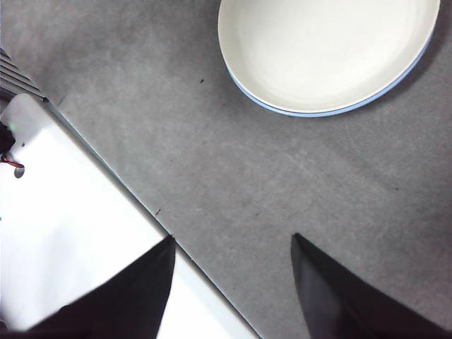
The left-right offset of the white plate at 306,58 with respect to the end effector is 3.0 inches to the right.
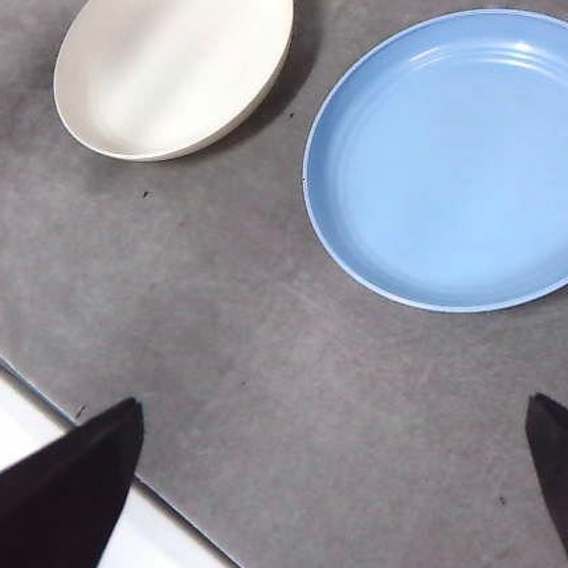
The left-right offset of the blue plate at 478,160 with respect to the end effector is 3.5 inches to the right.
